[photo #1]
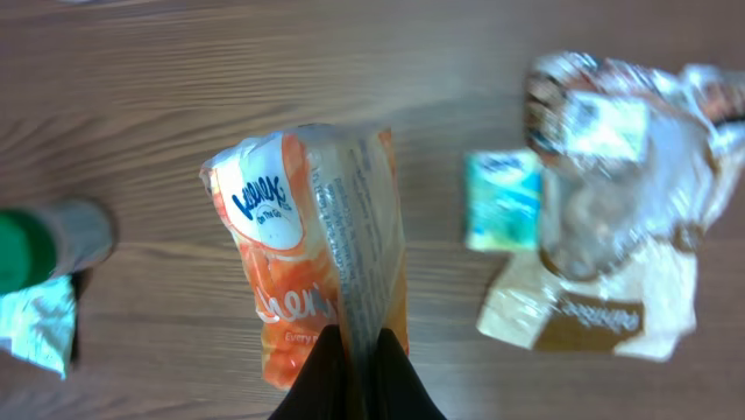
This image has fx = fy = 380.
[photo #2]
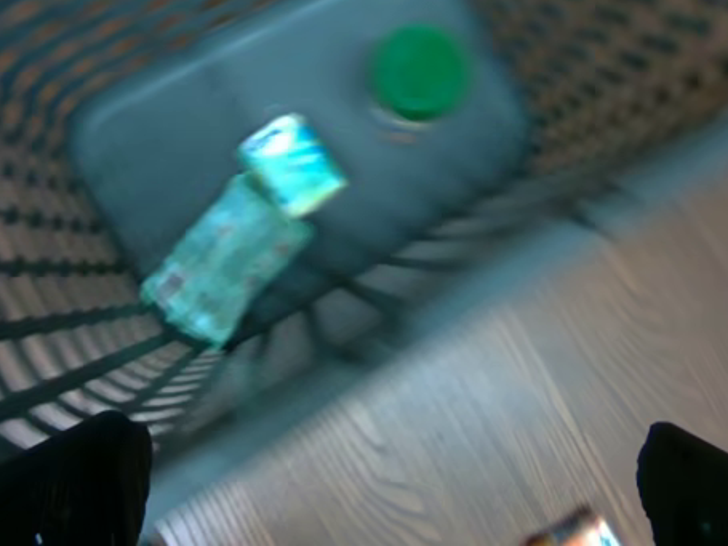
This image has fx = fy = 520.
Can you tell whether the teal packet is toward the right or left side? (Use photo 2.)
left
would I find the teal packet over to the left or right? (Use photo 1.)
right
